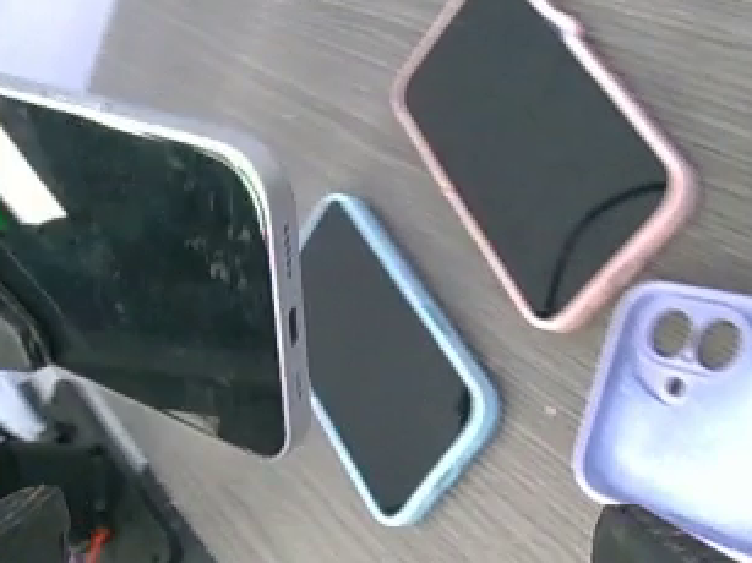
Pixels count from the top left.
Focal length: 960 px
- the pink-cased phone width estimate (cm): 8
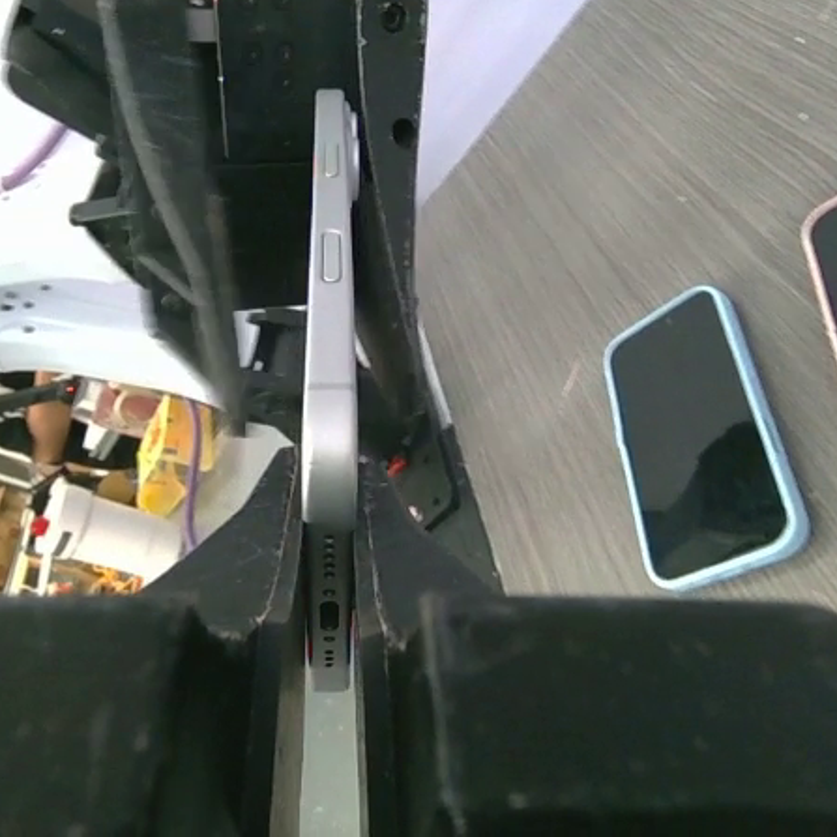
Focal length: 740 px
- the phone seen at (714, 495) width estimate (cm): 8
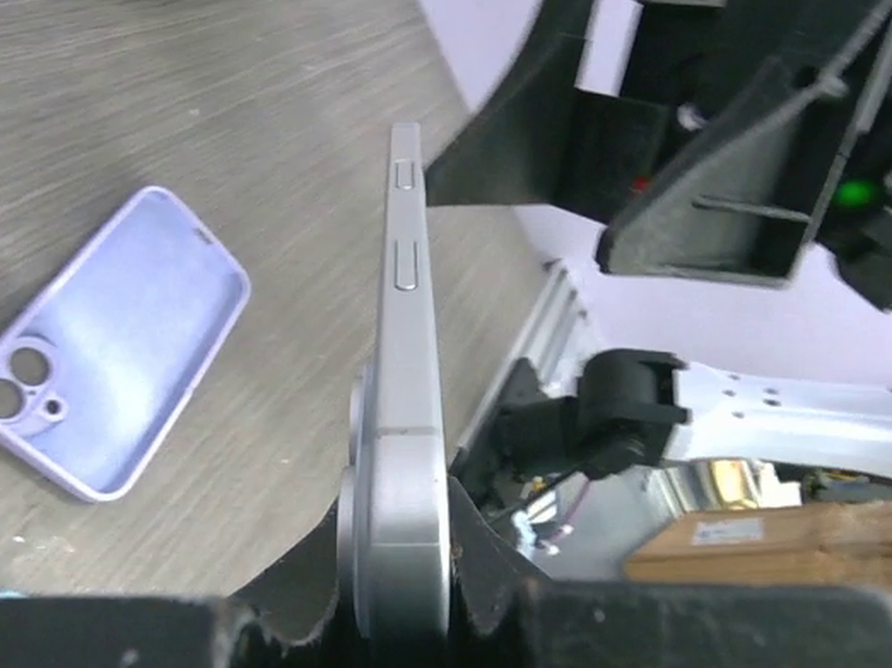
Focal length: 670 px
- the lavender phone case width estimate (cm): 8
